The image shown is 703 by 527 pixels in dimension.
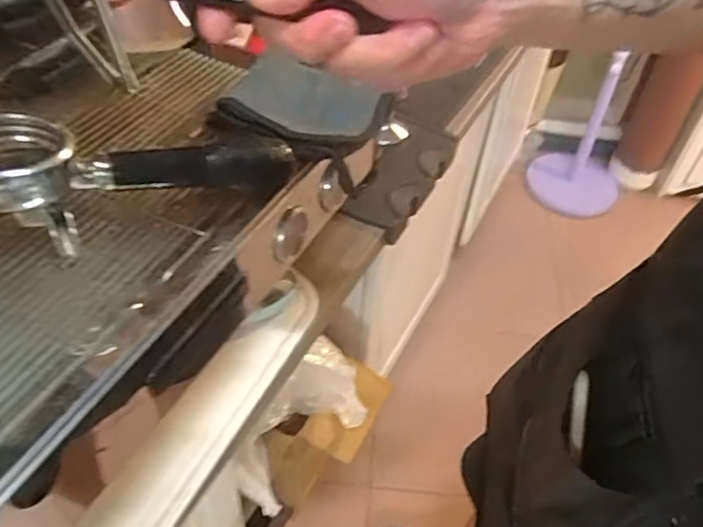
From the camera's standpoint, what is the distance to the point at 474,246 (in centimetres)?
177.1

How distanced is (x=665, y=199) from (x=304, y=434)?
62.62 inches

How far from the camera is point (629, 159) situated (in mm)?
2057

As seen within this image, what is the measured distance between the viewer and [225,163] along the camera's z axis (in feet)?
1.433

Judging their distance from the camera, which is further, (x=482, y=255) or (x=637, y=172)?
(x=637, y=172)

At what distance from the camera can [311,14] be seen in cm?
29.2

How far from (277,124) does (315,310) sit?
6.78 inches

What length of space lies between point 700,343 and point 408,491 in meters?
1.105

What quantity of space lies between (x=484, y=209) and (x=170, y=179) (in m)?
1.481

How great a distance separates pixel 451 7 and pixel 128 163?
0.227 meters

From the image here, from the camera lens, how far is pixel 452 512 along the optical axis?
1.257m

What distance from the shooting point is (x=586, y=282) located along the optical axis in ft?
5.677

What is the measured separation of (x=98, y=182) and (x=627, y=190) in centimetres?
201.0

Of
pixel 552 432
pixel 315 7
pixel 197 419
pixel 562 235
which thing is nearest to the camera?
pixel 315 7

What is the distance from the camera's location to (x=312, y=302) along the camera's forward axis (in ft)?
1.906

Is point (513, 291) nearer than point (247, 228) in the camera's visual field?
No

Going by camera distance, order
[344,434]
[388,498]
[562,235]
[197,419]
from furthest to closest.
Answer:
[562,235] > [388,498] > [344,434] > [197,419]

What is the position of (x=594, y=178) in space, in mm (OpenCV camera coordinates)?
(832, -281, 2129)

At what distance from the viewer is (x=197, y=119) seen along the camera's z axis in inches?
20.93

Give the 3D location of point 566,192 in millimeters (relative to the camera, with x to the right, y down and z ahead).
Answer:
(736, -233, 2130)

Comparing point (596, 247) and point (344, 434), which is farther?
point (596, 247)

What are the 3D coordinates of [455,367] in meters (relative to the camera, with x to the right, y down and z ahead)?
(0.258, 0.260, 1.495)

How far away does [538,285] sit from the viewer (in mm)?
1712
